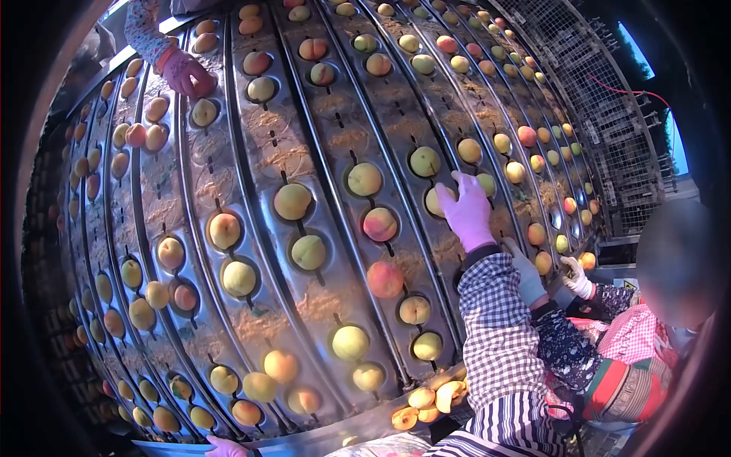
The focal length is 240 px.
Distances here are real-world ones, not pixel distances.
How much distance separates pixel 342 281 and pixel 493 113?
2.002 ft

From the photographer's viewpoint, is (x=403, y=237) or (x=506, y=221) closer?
(x=403, y=237)

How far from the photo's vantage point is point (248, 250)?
0.378m

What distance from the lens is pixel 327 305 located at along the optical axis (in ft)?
1.301

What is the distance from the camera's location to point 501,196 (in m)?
0.521

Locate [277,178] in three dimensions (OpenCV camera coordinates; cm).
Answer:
(-17.2, -8.6, 40.1)

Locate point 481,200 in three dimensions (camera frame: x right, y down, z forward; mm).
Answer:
(199, -45, 386)

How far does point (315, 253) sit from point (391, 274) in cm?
13.4

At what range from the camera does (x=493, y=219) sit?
1.672ft

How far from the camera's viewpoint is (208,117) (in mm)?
368

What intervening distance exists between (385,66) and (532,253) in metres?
0.620

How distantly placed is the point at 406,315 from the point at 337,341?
0.137 m

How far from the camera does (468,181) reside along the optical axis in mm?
404

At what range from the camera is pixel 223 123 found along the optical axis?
379mm

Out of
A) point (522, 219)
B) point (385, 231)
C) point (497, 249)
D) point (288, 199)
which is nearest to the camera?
point (497, 249)

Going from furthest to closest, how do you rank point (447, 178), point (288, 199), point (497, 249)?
point (447, 178) > point (288, 199) > point (497, 249)

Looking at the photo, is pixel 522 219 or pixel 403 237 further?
pixel 522 219

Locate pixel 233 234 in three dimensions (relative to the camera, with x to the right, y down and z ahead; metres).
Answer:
(-0.244, 0.017, 0.362)

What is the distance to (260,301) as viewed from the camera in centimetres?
37.2

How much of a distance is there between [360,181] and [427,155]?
0.148 metres

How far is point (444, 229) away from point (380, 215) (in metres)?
0.151

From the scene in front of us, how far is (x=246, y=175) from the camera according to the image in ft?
1.270

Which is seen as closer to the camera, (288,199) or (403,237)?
(288,199)
